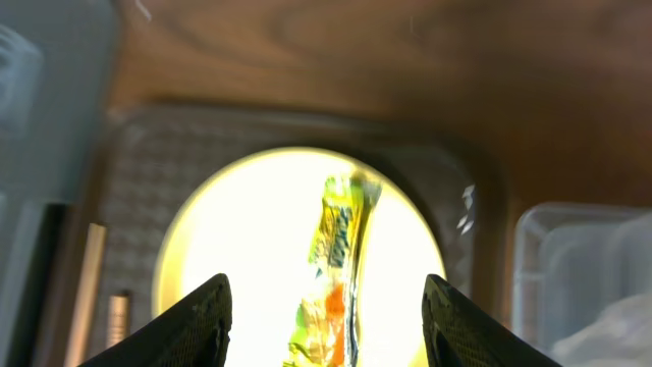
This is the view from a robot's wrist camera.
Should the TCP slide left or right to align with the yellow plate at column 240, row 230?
Left

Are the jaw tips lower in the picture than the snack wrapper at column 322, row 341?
No

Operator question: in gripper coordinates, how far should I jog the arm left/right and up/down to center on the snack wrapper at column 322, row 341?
Left 0.1cm / down 10.7cm

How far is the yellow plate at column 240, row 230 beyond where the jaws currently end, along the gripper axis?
12.5cm

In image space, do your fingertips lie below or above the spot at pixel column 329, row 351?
Above

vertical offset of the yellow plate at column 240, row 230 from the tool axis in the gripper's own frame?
Down 5.7cm

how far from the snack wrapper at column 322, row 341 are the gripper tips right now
13.2cm

